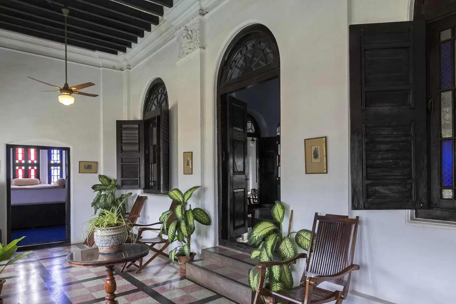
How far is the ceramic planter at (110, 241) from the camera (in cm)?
331.1
